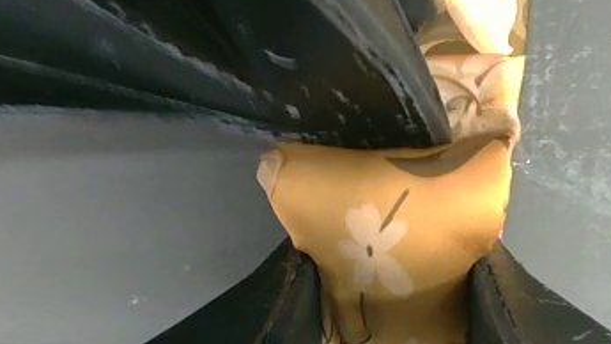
distance from fingertips to the fabric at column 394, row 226?
A: 0.035 metres
B: 0.057 metres
-> A
